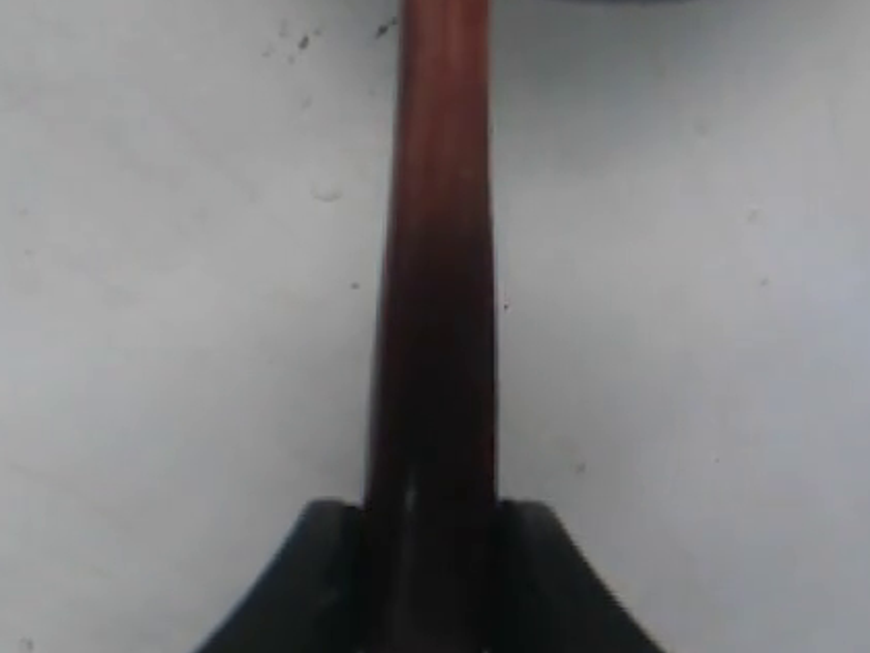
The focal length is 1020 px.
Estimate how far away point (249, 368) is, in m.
0.198
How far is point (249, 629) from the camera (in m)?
0.087
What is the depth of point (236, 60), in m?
0.162
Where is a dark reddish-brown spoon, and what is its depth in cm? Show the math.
Pixel: (435, 244)
Endpoints: (383, 270), (493, 272)
Apparent size = sqrt((493 - 383)**2 + (272 - 270)**2) = 110 px
Physical size ~ 1.2 cm
Depth = focal length * physical size / apparent size = 1020 * 1.2 / 110 = 11.1 cm
